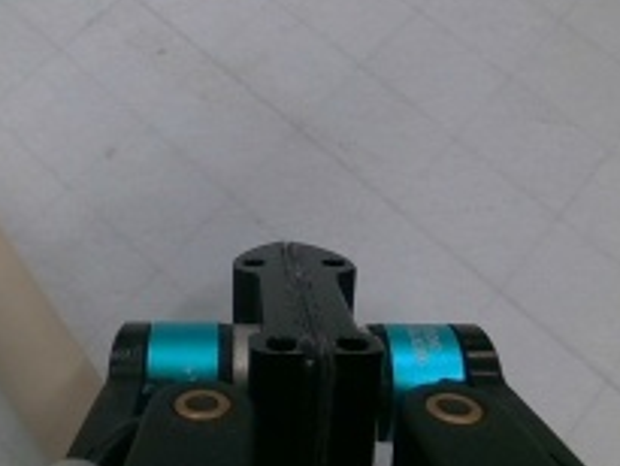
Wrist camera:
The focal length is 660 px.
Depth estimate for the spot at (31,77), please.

Roughly 12.7 centimetres

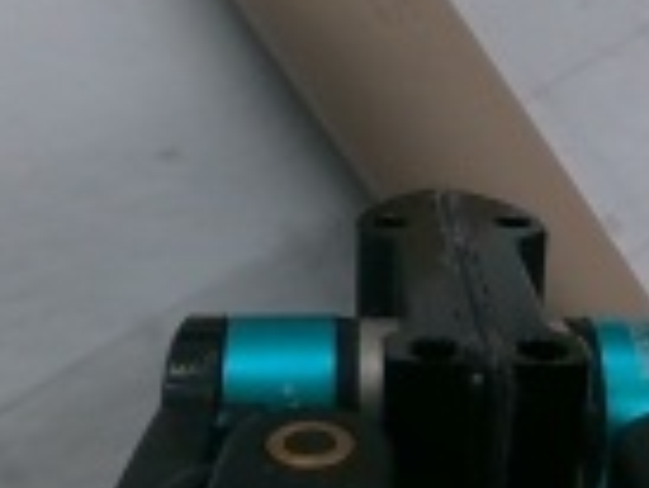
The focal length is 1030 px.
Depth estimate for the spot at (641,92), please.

Roughly 13.7 centimetres

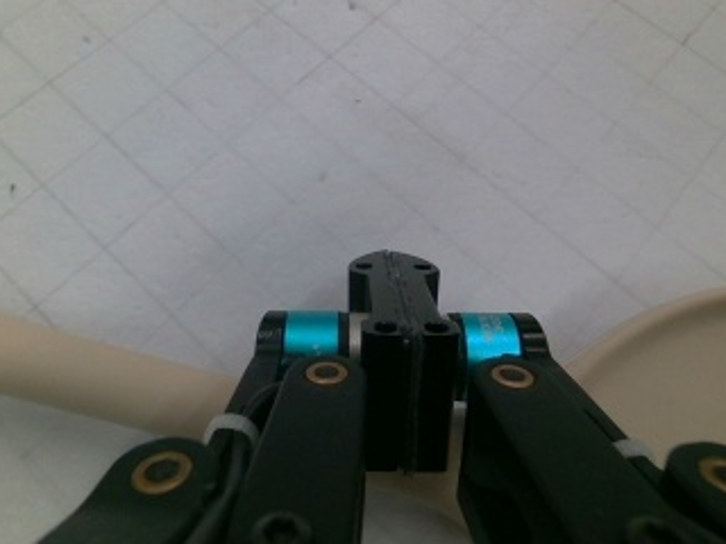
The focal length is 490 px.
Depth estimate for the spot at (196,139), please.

Roughly 12.6 centimetres

